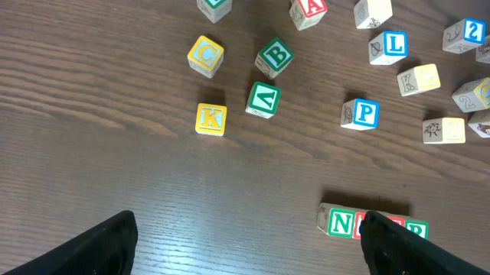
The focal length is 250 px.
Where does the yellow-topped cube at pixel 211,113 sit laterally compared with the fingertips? 3.6 cm to the left, more or less.
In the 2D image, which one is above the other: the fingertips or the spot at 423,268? The fingertips appear above the spot at 423,268 in the 2D image.
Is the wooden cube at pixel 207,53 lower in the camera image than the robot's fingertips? No.
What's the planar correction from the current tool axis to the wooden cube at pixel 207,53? Move the gripper 4.2 cm to the left and 3.6 cm up.
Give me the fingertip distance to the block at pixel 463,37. It's 37.6 cm.
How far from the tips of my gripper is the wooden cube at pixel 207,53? It's 21.4 cm.
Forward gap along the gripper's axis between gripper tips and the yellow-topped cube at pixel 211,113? Close to 17.5 cm.
